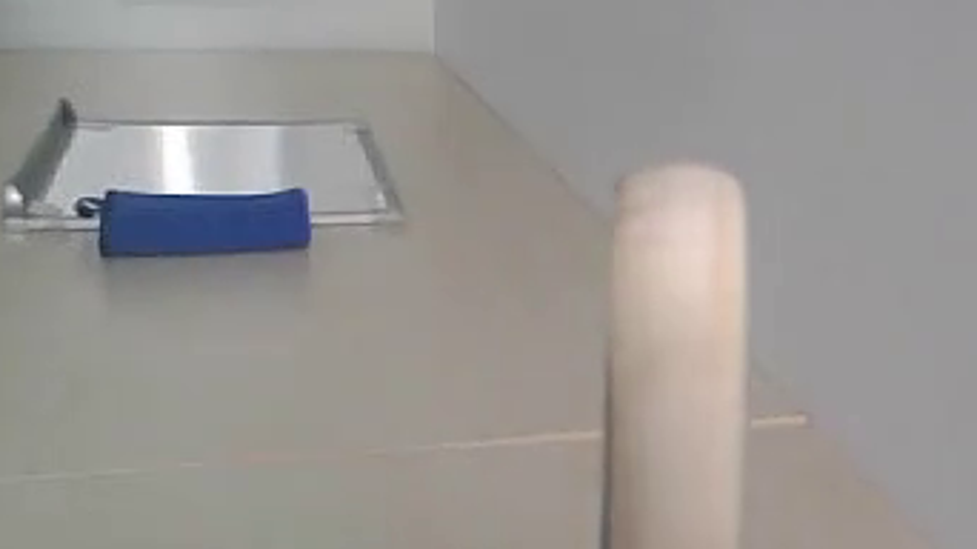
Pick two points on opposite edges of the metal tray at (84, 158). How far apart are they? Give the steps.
Actual size ≈ 31.9 cm
Edge pixels: (20, 166), (380, 160)
Apparent size = sqrt((380 - 20)^2 + (166 - 160)^2) = 360 px
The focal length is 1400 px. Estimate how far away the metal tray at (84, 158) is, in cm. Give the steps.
Depth = focal length * actual size / apparent size = 1400 * 31.9 / 360 = 124.1 cm
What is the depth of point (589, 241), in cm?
114.3
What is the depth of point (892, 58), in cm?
69.9
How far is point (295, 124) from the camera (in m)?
1.51
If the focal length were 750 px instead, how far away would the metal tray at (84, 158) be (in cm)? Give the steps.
Depth = focal length * actual size / apparent size = 750 * 31.9 / 360 = 66.5 cm
